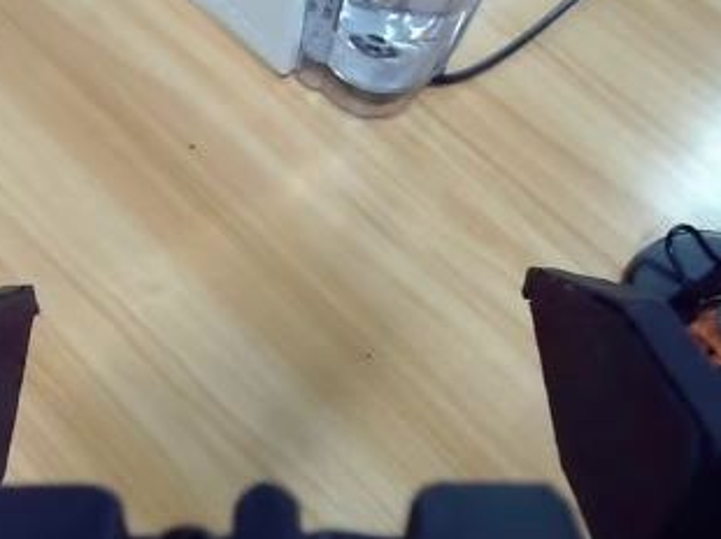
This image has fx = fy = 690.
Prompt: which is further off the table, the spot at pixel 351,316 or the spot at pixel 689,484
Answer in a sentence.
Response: It's the spot at pixel 689,484.

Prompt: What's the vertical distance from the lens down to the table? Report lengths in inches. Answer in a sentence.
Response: The camera is at 14.0 inches.

